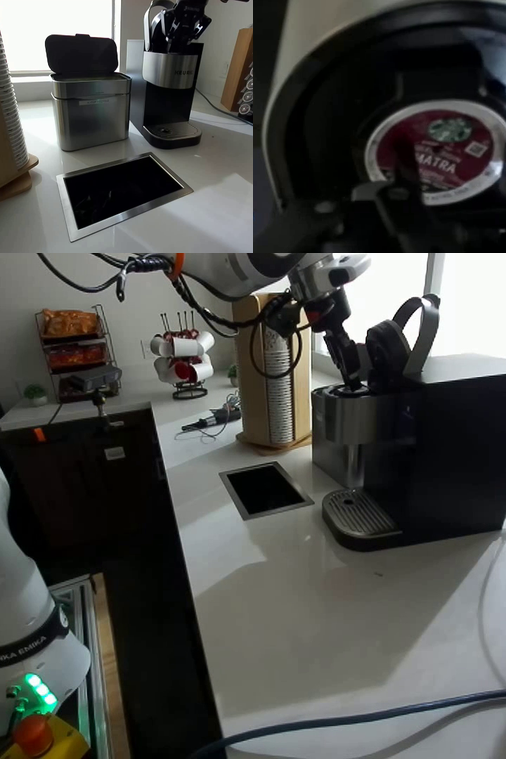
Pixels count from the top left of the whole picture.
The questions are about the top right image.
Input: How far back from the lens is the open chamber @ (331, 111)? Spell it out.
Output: one hundred sixty-six millimetres
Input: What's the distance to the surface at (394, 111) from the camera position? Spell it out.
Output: one hundred fifty-six millimetres
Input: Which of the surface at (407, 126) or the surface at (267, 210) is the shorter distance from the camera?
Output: the surface at (407, 126)
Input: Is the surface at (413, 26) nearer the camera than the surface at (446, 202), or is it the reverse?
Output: the surface at (413, 26)
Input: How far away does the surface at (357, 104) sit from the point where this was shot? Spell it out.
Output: one hundred sixty-five millimetres
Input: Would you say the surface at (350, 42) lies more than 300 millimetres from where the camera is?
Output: nope
